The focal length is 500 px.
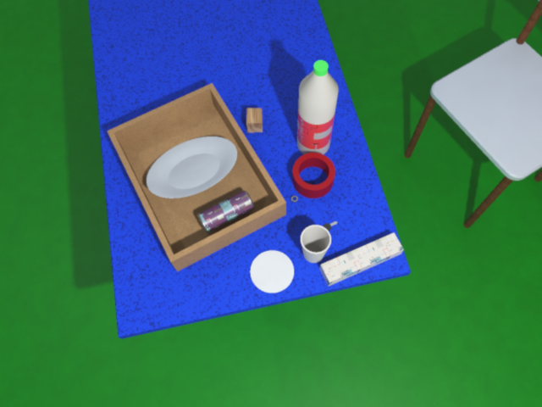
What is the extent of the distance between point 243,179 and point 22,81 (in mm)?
1616

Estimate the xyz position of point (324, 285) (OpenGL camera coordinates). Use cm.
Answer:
(12.6, -19.2, -117.3)

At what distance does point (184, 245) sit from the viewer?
4.002 ft

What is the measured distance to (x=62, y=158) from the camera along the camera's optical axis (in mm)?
2179

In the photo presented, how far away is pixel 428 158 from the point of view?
83.77 inches

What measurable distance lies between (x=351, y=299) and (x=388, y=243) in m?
0.769

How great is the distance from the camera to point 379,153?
7.035ft

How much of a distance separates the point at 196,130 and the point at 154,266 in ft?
1.280

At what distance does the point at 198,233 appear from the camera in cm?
123.1

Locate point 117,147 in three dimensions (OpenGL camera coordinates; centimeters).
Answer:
(-38.7, 14.2, -125.5)

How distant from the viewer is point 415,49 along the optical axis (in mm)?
2367

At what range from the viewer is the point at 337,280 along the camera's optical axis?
115.4cm

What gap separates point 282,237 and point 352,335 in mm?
783

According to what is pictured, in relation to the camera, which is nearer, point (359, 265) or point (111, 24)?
point (359, 265)

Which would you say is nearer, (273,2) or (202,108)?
(202,108)

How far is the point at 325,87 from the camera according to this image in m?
1.078

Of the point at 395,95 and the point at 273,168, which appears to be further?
the point at 395,95
